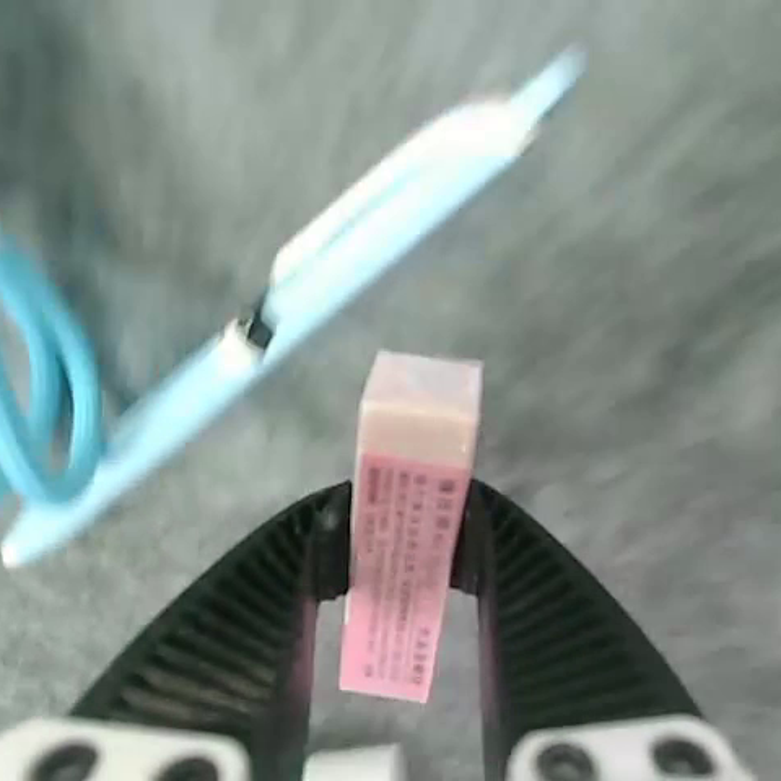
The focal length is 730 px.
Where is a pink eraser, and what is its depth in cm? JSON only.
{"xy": [409, 521], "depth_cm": 11.7}
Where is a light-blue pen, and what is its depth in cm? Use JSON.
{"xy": [321, 311], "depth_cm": 13.9}
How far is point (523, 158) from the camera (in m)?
0.135
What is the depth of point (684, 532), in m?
0.164
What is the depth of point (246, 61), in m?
0.128
